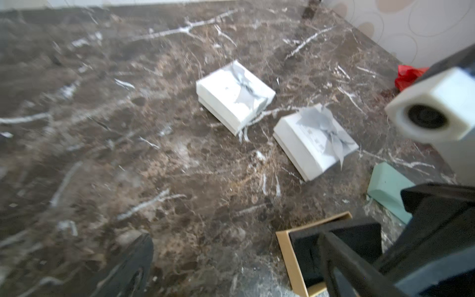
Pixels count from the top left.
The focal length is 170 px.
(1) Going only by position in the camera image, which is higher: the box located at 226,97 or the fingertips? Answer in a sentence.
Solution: In the camera image, the box located at 226,97 appears higher than the fingertips.
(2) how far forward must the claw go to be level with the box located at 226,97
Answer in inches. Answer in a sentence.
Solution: For the fingertips to be even with the box located at 226,97, the arm must advance 5.5 in.
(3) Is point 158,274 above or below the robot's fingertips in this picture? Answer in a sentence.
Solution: In the picture, point 158,274 is below the robot's fingertips.
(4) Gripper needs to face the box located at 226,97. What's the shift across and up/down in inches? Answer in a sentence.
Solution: Lining up the fingers on the box located at 226,97 means moving them 0.4 in left and 1.9 in up.
